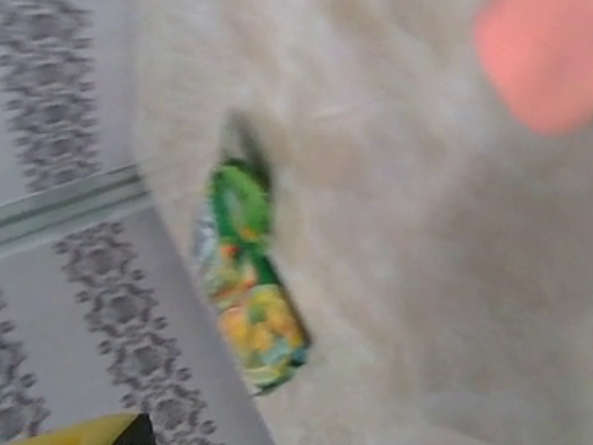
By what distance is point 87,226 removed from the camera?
78.5 cm

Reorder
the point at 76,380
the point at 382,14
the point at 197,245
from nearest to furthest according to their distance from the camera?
the point at 382,14, the point at 197,245, the point at 76,380

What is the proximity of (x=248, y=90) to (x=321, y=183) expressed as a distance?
8.0cm

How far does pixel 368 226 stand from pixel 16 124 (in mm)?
414

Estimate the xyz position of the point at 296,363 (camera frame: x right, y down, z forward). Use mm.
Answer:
(1, 91, 460)

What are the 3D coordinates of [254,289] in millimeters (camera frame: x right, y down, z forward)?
(-28, 46, 488)

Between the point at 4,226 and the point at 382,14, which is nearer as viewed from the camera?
the point at 382,14

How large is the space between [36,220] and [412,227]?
1.839ft

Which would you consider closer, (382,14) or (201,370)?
(382,14)

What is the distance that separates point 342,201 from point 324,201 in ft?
0.070

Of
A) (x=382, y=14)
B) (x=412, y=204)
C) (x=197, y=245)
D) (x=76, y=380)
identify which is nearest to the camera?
(x=382, y=14)

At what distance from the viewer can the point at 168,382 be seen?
738 millimetres

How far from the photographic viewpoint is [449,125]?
0.820 ft

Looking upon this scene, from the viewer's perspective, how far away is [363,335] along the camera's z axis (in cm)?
39.1

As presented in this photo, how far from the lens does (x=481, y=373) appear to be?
294mm

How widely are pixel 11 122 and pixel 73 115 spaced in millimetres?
52

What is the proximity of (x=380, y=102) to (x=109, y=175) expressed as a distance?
1.812 ft

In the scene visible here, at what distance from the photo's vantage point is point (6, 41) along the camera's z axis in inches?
21.13

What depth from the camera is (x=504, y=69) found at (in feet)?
0.601

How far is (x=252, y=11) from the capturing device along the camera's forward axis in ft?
1.201

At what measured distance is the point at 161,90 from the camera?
575mm

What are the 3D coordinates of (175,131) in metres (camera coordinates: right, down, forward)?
(-0.098, -0.075, 0.582)

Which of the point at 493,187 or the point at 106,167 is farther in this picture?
the point at 106,167
